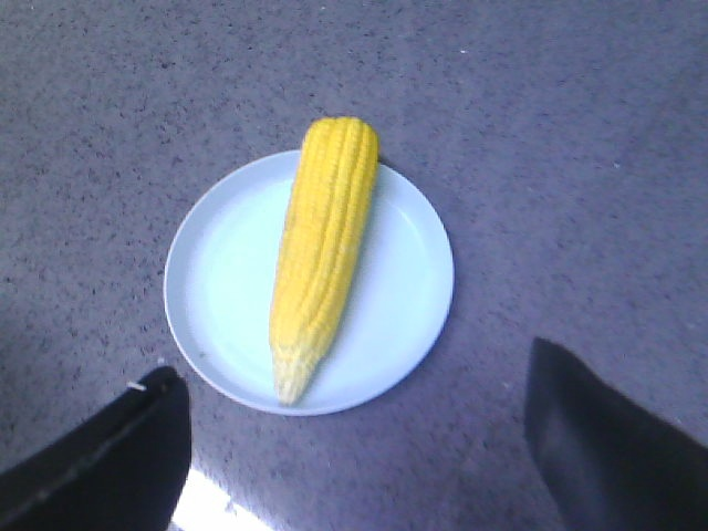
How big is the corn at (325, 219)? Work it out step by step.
True size ≈ 17.6 cm
Edge pixels: (285, 404), (348, 118)
Size in the image = √((348 − 285)² + (404 − 118)²) = 293 px
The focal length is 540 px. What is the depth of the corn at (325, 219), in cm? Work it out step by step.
Depth = focal length × true size / size in the image = 540 × 17.6 / 293 = 32.4 cm
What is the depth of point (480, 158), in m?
0.394
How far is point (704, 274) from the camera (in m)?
0.355
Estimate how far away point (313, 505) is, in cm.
30.8
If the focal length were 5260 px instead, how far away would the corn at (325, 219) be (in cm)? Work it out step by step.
Depth = focal length × true size / size in the image = 5260 × 17.6 / 293 = 316.0 cm
